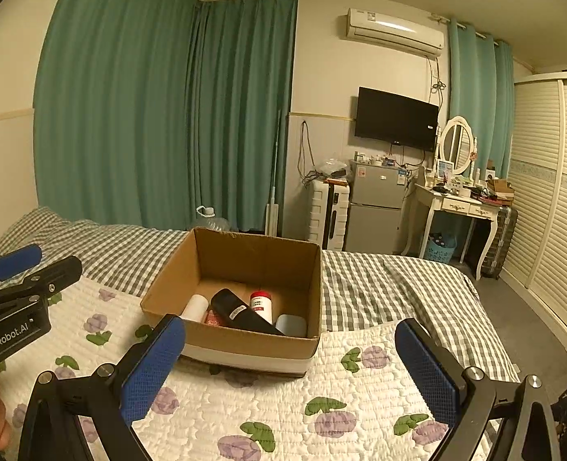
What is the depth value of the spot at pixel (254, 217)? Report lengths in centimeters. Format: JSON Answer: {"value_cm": 235.4}
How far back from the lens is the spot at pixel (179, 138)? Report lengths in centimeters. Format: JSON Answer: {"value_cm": 196.6}
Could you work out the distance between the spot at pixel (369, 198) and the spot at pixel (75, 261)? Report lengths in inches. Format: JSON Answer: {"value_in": 70.7}
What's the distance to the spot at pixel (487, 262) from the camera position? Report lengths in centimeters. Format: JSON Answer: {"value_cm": 171.9}
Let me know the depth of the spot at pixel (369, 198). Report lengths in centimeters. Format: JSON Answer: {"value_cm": 173.5}
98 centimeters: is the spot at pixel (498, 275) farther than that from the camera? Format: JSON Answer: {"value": true}
